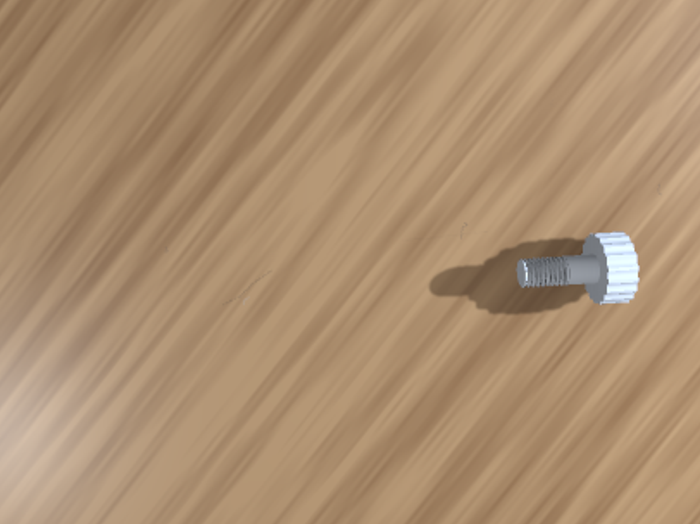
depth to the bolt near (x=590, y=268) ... 309 mm
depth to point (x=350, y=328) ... 320 mm
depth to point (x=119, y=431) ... 316 mm
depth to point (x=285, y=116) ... 306 mm
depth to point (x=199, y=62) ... 300 mm
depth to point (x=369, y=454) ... 327 mm
